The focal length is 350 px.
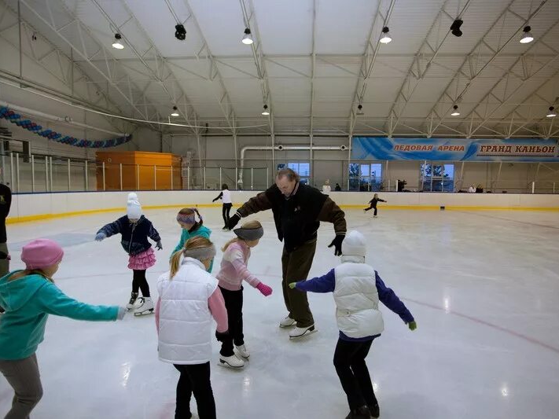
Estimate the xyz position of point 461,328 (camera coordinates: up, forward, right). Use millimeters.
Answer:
(-1070, 3120, 1627)

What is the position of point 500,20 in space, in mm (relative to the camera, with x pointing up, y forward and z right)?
(6767, 12471, 7931)

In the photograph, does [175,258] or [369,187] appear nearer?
[175,258]

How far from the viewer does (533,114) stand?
61.5ft

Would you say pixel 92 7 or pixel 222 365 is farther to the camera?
pixel 92 7

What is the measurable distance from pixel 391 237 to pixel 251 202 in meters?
5.89

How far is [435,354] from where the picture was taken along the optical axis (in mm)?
2658

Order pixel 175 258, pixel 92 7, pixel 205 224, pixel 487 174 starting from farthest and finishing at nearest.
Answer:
pixel 487 174
pixel 92 7
pixel 205 224
pixel 175 258

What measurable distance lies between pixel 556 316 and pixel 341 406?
8.93 feet

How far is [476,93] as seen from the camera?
17.1 m

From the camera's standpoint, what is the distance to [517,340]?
9.45 ft

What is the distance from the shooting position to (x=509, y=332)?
303 cm

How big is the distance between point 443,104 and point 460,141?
90.4 inches

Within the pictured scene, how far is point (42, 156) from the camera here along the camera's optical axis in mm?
13341

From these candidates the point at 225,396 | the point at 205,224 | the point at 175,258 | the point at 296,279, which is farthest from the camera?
the point at 205,224

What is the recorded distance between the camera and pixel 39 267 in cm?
153

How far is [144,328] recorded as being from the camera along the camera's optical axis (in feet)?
10.1

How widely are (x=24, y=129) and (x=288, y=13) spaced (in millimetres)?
11170

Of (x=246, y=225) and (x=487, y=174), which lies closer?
(x=246, y=225)

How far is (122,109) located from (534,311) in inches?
831

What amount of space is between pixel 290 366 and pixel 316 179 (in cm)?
1907

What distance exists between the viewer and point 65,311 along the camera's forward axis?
1.47 m

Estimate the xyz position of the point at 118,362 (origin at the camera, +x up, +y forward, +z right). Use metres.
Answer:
(-1.08, 2.52, -1.14)
